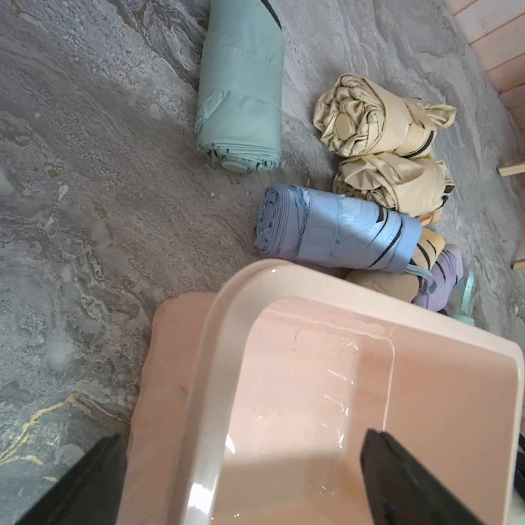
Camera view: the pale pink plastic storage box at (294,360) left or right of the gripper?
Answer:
Right
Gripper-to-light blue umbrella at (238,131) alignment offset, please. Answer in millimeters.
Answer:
Left by 4 mm and up by 70 mm
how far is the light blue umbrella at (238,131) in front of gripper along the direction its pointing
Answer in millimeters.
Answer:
About 179 mm
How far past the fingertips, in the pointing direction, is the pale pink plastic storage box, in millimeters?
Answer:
About 158 mm
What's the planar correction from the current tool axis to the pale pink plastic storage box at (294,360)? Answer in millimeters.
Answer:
Right by 46 mm and down by 112 mm
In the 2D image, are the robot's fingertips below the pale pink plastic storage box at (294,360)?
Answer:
Yes
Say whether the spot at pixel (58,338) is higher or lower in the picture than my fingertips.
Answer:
Higher
